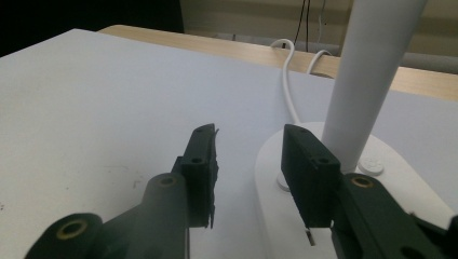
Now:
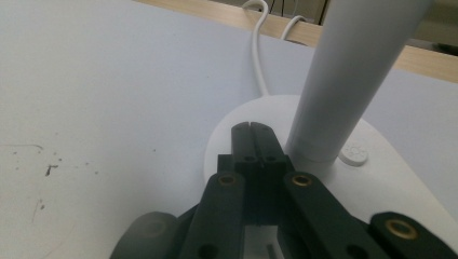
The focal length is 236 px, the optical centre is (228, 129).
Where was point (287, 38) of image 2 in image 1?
[313, 71]
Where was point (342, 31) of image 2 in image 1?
[346, 85]
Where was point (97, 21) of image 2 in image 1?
[154, 67]
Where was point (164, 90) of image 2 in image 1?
[213, 121]
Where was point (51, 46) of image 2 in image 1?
[123, 90]
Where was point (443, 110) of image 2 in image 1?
out of view
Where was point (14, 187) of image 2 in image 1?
[113, 196]
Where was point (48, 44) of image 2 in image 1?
[120, 89]
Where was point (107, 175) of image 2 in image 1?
hidden
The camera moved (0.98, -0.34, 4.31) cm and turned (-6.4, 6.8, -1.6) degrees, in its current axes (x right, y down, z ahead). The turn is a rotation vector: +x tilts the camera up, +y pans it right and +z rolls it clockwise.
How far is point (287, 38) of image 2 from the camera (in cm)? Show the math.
In image 1: (313, 71)
Lens distortion: small
Without the rotation = (313, 71) rotated by (6.4, -6.8, 1.6) degrees = (287, 47)
Disparity in y = 47 - 38 = 9 px, too small to triangulate
Estimated depth ~ 29.2 cm
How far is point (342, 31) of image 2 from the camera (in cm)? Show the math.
In image 1: (346, 85)
Lens distortion: small
Without the rotation = (346, 85) rotated by (6.4, -6.8, 1.6) degrees = (317, 63)
Disparity in y = 63 - 31 = 32 px
Pixels from centre = 63 - 129 = -66 px
Depth = (focal length * move down - pixels from centre * move ahead) / disparity = (236 * (-0.34) - (-66) * 4.31) / 32 = (-80.24 - (-284.46)) / 32 = 204.22 / 32 = 6.4 cm
